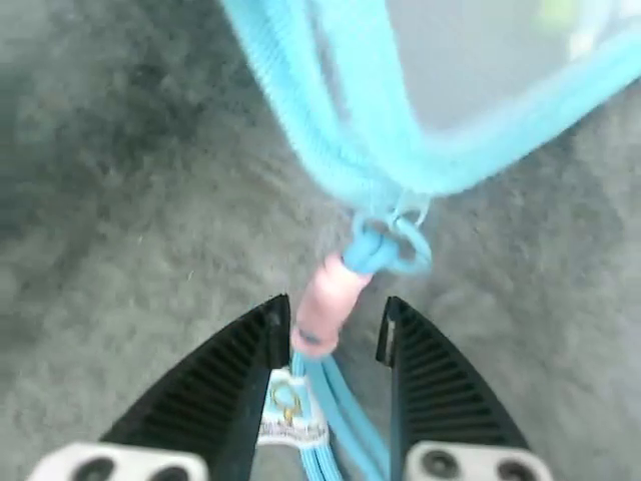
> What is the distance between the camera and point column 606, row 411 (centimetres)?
Roughly 17.6 centimetres
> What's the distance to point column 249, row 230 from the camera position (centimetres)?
Roughly 15.6 centimetres
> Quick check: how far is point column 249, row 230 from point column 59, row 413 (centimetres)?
Roughly 9.2 centimetres
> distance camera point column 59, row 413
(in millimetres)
Roughly 158 millimetres
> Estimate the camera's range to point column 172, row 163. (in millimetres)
Roughly 151 millimetres
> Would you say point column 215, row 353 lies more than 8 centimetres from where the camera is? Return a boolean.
True
